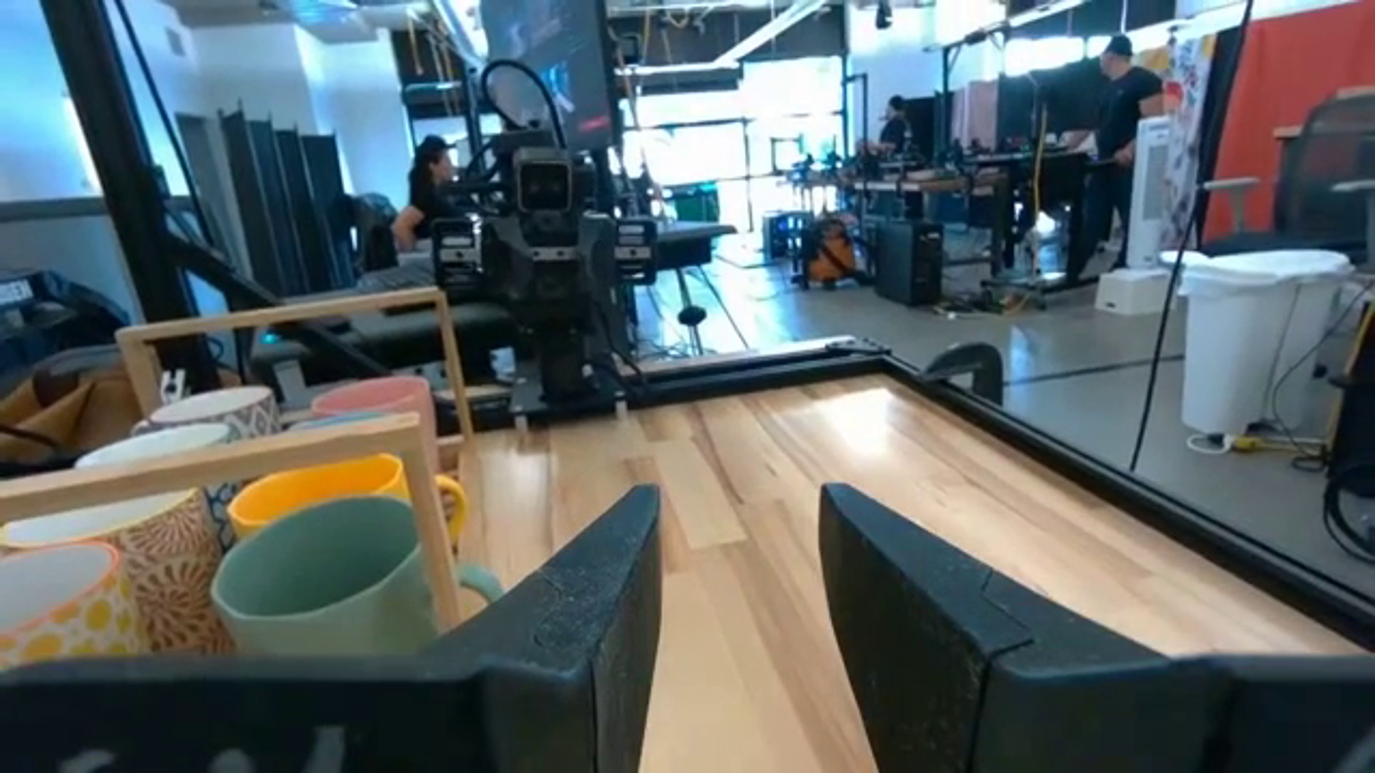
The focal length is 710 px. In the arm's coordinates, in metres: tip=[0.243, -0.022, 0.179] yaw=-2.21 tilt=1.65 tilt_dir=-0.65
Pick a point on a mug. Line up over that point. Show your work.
Mug: at (69, 615)
Going straight down, the gripper lands: below the image
Error right in the image ≈ -0.260 m
Error up in the image ≈ 0.140 m
Image right, in the arm's axes = (cos(yaw), sin(yaw)) = (cos(-2.21), sin(-2.21)) = (-0.597, -0.803)
Image up, in the arm's axes = (-sin(yaw), cos(yaw)) = (0.803, -0.597)
Move = error right × image right + error up × image up = -0.260 × (-0.597, -0.803) + 0.140 × (0.803, -0.597) = (0.268, 0.125) m
Goal = tip + move = (0.243, -0.022) + (0.268, 0.125) = (0.511, 0.103) m
Length of the move = √(0.268² + 0.125²) = 0.296 m
Already lined up (within 0.02 m)? 0.296 ≥ 0.02, so no
